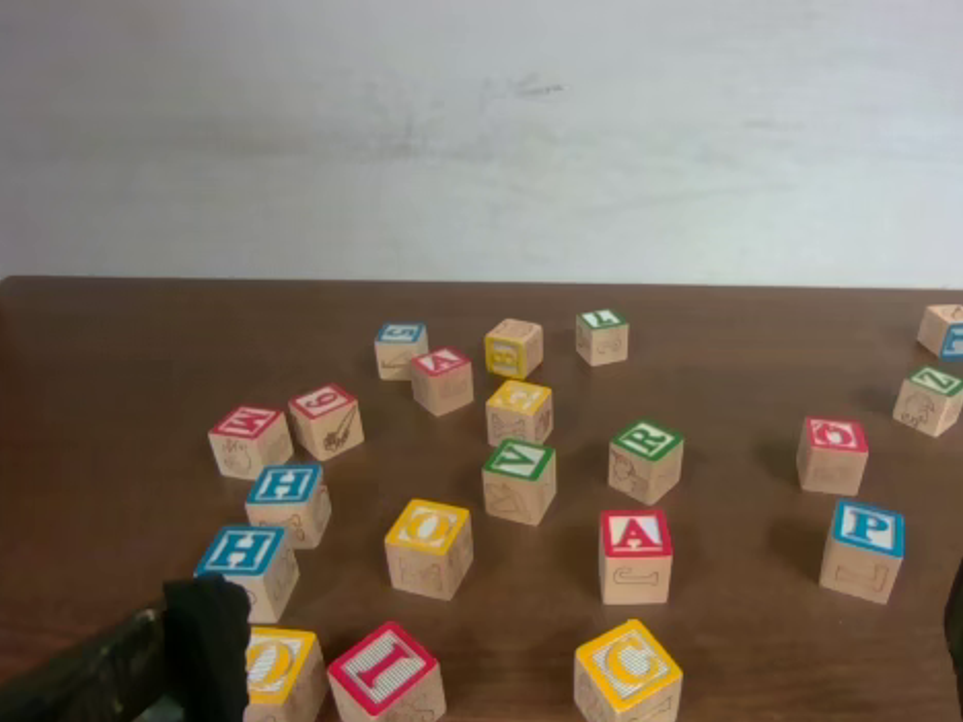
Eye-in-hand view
Query: Would the gripper have to move left or right to meet the cube seen at (867, 535)?
A) left
B) right
Result: B)
Query: Please tell me the depth of the cube seen at (867, 535) as seen from the camera.
A) 302 mm
B) 1315 mm
C) 630 mm
Result: A)
